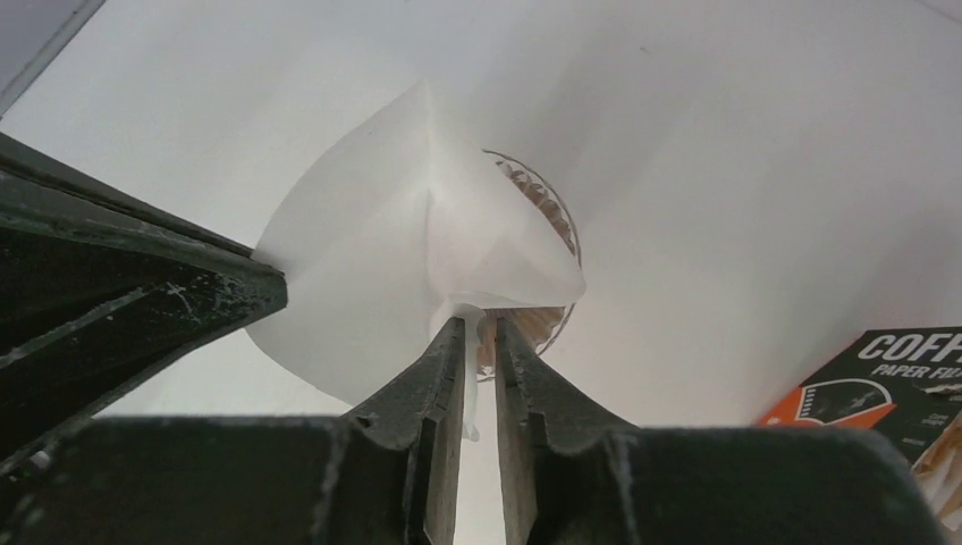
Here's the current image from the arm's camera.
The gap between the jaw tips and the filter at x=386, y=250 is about 3.7 centimetres.
